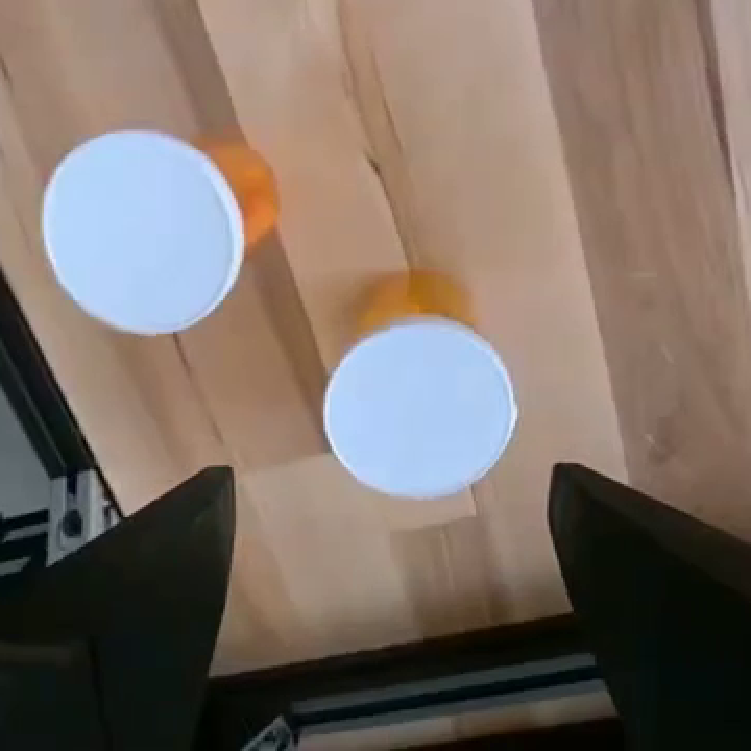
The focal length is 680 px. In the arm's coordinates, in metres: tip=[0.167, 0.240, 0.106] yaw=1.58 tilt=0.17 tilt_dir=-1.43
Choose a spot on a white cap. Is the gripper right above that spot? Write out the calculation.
White cap: pixel (140, 217)
Where the gripper would land: (420, 365)
Offset right in the picture: about -0.066 m
Offset up in the picture: about 0.034 m
Picture right, in the arm's axes = (cos(yaw), sin(yaw)) = (cos(1.58), sin(1.58)) = (-0.009, 1.000)
Picture up, in the arm's axes = (-sin(yaw), cos(yaw)) = (-1.000, -0.009)
Move = offset right * picture right + offset up * picture up = -0.066 * (-0.009, 1.000) + 0.034 * (-1.000, -0.009) = (-0.033, -0.066) m
New position = tip + move = (0.167, 0.240) + (-0.033, -0.066) = (0.134, 0.174) m
Distance to move = sqrt((-0.033)^2 + (-0.066)^2) = 0.074 m
Lined up (within 0.02 m)? 0.074 >= 0.02, so no
